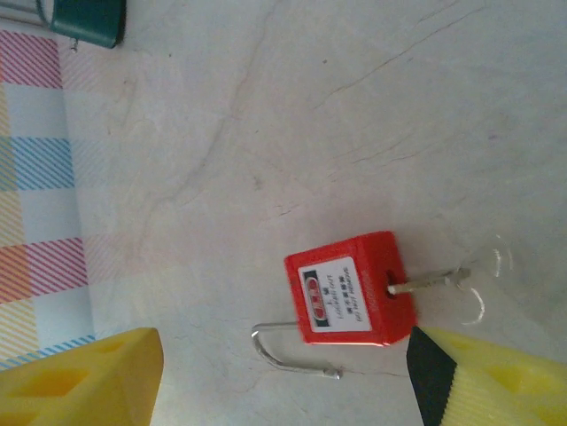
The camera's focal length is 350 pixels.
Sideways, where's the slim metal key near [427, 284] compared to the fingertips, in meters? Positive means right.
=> +0.052
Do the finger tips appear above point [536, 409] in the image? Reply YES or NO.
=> YES
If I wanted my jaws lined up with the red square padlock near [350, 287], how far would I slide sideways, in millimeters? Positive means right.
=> +25
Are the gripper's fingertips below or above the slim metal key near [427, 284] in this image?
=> below
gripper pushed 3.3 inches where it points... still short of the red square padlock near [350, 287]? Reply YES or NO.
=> NO
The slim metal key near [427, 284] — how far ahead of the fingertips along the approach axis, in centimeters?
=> 3.4
